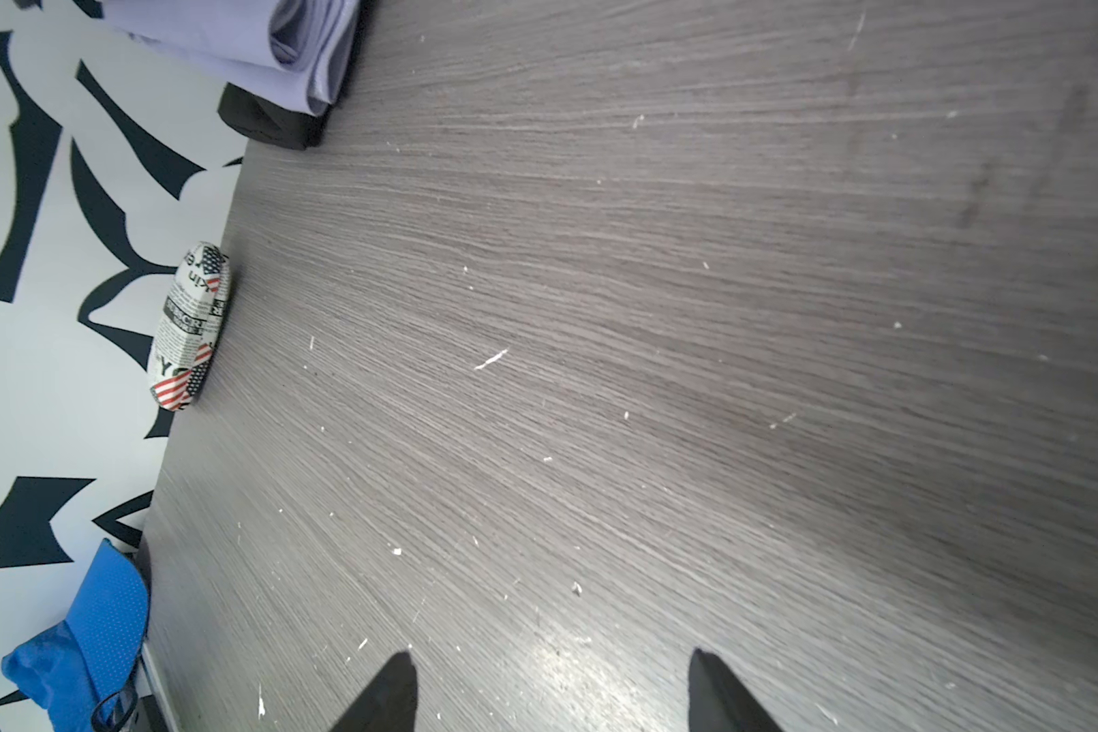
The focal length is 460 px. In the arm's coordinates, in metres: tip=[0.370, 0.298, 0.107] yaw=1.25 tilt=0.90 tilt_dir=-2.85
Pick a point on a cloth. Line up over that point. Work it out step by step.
Cloth: at (276, 46)
Where the gripper would land: (695, 611)
Gap right in the picture ≈ -0.247 m
Gap up in the picture ≈ 0.338 m
Picture right, in the arm's axes = (cos(yaw), sin(yaw)) = (cos(1.25), sin(1.25)) = (0.315, 0.949)
Picture up, in the arm's axes = (-sin(yaw), cos(yaw)) = (-0.949, 0.315)
Move = gap right × picture right + gap up × picture up = -0.247 × (0.315, 0.949) + 0.338 × (-0.949, 0.315) = (-0.399, -0.128) m
Target = tip + move = (0.370, 0.298) + (-0.399, -0.128) = (-0.029, 0.170) m
Length of the move = √((-0.399)² + (-0.128)²) = 0.419 m
Already lined up (within 0.02 m)? 0.419 ≥ 0.02, so no
